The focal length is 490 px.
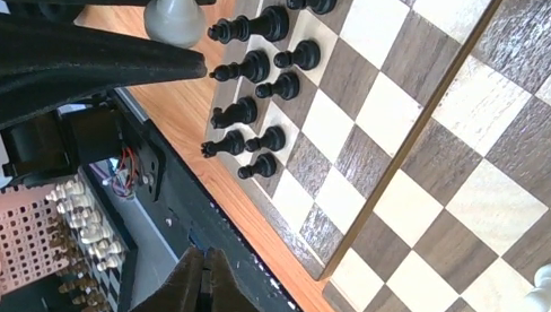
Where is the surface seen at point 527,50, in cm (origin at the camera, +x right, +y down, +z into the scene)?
(8.8, -3.6, 18.2)

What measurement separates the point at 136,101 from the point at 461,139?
0.40 metres

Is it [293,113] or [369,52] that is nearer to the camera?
[369,52]

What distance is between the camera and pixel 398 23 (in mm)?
220

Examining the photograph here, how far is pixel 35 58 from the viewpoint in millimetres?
99

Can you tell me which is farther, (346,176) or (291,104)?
(291,104)

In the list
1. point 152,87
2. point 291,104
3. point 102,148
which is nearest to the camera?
point 291,104

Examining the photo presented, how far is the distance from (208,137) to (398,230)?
0.586 ft

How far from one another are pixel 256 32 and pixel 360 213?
0.11 metres

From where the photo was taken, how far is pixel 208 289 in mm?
102

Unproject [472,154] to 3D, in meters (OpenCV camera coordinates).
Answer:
(0.080, 0.000, 0.207)

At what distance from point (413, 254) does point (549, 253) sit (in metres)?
0.06

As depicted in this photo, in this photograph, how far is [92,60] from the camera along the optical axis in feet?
0.35

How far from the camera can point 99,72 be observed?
0.12 metres

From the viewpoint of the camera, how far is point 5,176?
439 mm

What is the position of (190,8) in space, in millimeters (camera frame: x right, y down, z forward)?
(-21, -36, 119)

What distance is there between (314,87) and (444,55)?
0.08 m

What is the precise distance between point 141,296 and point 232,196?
1.137ft

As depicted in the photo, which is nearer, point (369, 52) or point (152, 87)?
point (369, 52)

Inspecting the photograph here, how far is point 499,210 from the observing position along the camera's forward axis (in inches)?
8.05

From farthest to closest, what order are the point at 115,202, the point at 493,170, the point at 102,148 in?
the point at 115,202, the point at 102,148, the point at 493,170

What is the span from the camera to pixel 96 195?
0.67 metres

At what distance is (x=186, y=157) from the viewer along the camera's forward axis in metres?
0.47
